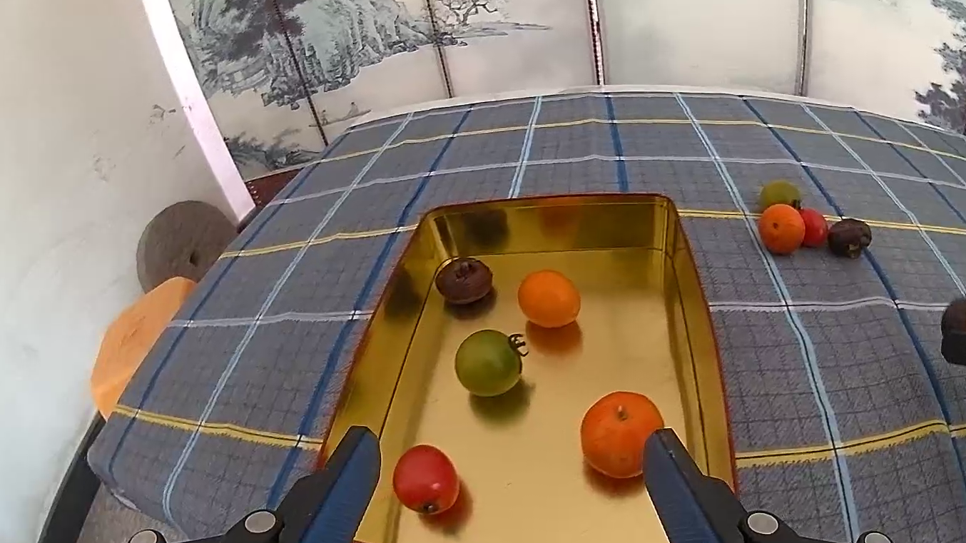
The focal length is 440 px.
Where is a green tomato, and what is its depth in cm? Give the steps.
Pixel: (488, 363)
Endpoints: (454, 358), (522, 368)
Span in the image = √((522 − 454)² + (368 − 358)²) = 69 px
Physical span ≈ 3.6 cm
Distance from the camera = focal length × physical span / span in the image = 440 × 3.6 / 69 = 23.0 cm
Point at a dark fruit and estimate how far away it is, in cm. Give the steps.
Pixel: (465, 281)
Endpoints: (434, 284), (492, 280)
Span in the image = √((492 − 434)² + (284 − 280)²) = 58 px
Physical span ≈ 4.0 cm
Distance from the camera = focal length × physical span / span in the image = 440 × 4.0 / 58 = 30.3 cm
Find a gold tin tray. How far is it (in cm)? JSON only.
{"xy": [693, 290], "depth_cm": 22.4}
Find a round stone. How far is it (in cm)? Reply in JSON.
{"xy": [180, 251], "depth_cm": 124.1}
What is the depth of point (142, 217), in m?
1.13
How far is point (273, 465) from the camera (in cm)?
23.1
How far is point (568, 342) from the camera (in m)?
0.27
